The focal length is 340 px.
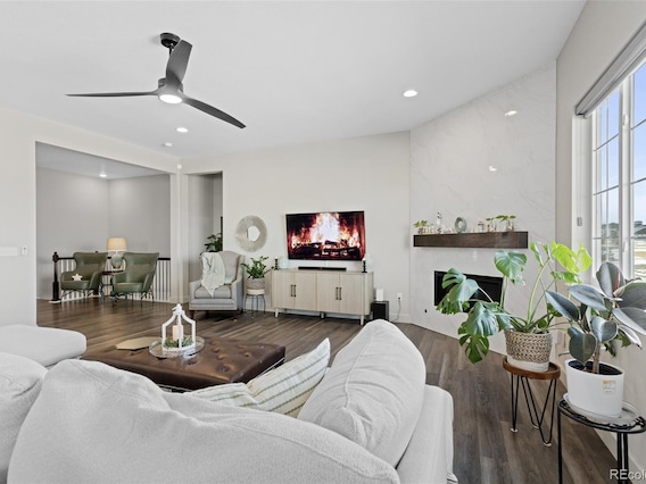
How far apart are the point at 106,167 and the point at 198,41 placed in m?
5.31

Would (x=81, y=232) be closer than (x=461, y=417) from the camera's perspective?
No

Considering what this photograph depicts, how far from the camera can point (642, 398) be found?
1.67 meters

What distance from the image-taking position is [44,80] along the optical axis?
330 cm

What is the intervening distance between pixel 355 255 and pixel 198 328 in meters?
2.45

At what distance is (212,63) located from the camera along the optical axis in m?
3.02

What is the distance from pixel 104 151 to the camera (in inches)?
200

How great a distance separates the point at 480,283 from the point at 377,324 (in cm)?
305

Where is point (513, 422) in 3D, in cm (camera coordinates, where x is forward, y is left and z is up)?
(211, -116, -110)

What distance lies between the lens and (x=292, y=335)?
4.31 m

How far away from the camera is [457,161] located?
13.6 ft

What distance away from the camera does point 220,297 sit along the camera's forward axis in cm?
514

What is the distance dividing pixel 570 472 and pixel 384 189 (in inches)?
153

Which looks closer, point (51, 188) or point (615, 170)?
point (615, 170)

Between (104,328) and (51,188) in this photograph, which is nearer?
(104,328)

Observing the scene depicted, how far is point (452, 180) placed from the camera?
4235mm

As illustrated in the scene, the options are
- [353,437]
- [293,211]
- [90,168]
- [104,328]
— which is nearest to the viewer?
[353,437]

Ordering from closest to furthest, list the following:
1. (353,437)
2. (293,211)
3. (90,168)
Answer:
(353,437) → (293,211) → (90,168)

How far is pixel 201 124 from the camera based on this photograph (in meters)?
4.62

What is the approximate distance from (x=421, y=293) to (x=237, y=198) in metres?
3.54

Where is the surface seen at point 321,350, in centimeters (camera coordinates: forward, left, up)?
(115, 1, -36)

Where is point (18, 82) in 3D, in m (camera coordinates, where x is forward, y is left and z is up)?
(3.34, 2.98, 1.57)

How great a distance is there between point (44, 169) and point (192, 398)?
8.41 meters
